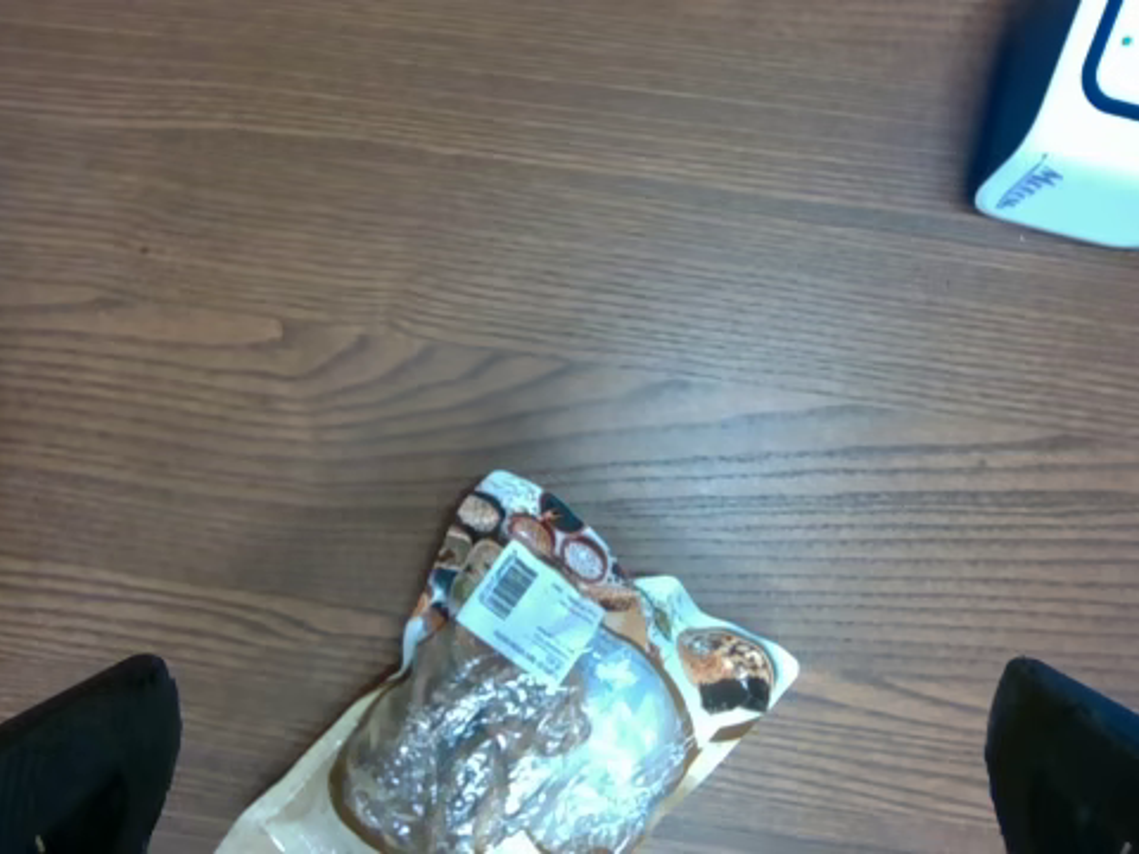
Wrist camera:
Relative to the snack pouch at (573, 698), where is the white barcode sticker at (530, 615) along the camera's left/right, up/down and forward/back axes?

Left by 1.7 cm, up by 3.2 cm and forward by 0.5 cm.

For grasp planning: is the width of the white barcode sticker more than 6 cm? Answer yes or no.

No.

